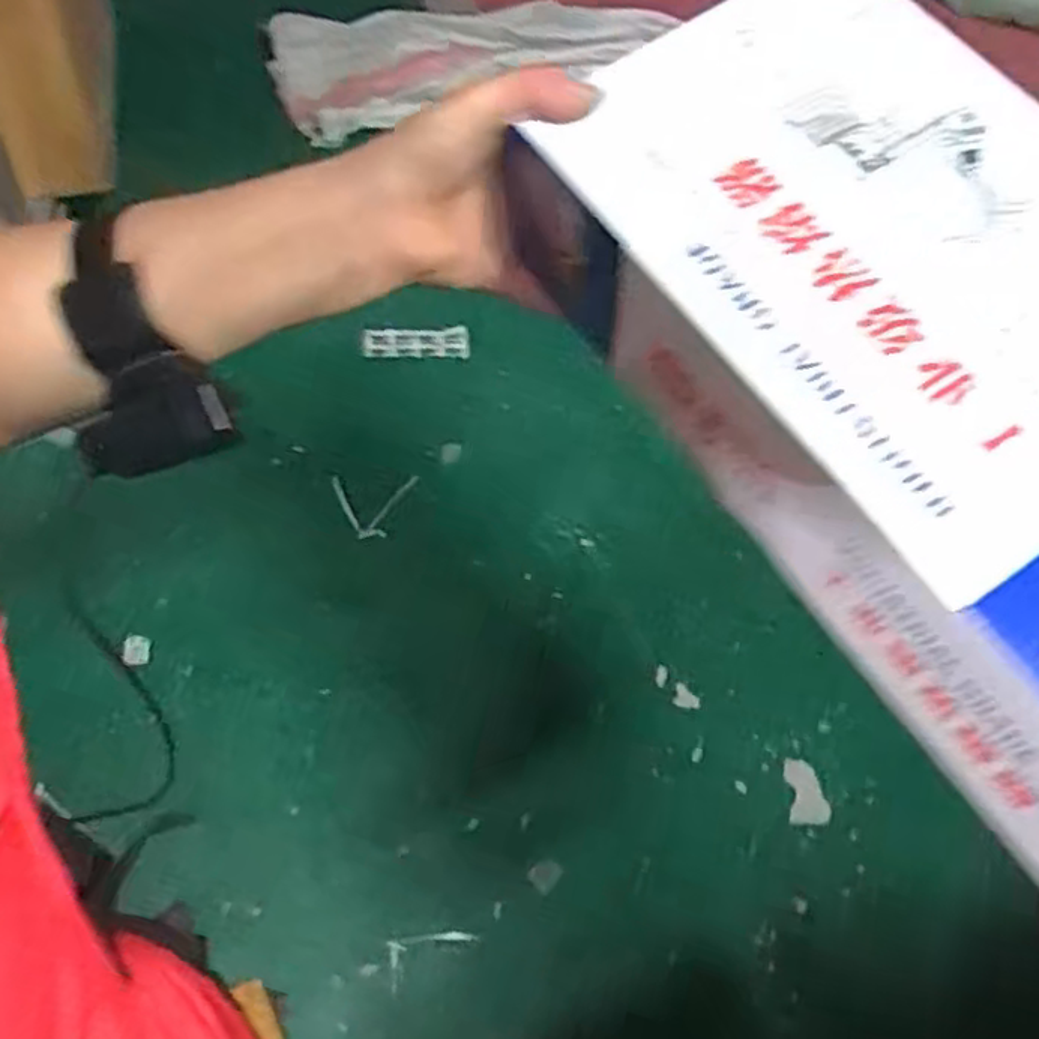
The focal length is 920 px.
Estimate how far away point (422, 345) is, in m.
1.55
